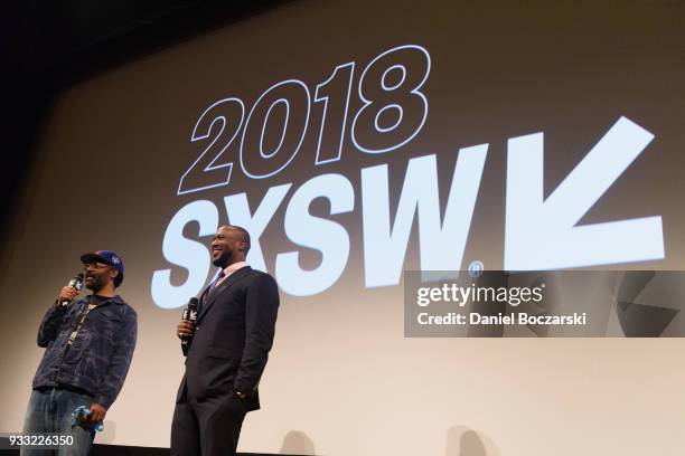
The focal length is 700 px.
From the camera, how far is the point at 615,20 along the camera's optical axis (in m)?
3.23

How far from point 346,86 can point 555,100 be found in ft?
4.10

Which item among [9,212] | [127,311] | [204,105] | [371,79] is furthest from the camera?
[9,212]

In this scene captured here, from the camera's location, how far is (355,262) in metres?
3.62

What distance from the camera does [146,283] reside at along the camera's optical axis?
4.46m

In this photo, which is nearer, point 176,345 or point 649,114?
point 649,114

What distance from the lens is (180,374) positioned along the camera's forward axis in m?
4.08

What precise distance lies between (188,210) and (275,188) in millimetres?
701

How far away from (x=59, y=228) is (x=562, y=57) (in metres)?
3.77

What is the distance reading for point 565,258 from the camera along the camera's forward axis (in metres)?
3.01

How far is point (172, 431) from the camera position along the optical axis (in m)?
2.42

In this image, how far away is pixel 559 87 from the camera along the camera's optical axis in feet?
10.8

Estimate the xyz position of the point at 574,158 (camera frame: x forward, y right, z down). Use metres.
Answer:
(3.15, 1.05, -0.31)

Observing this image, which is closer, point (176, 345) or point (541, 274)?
point (541, 274)

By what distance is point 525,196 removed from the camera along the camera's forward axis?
10.5ft

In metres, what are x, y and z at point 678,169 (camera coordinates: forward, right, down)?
(2.91, 1.40, -0.24)

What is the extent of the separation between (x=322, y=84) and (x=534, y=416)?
2.24 meters

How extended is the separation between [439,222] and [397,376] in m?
0.77

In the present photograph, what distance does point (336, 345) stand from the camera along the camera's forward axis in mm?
3602

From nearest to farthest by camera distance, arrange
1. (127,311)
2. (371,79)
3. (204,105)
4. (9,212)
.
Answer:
(127,311), (371,79), (204,105), (9,212)

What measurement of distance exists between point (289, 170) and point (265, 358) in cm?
182

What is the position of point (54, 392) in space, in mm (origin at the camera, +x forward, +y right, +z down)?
(2709, -1117, 640)

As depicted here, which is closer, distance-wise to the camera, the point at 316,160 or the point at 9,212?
the point at 316,160
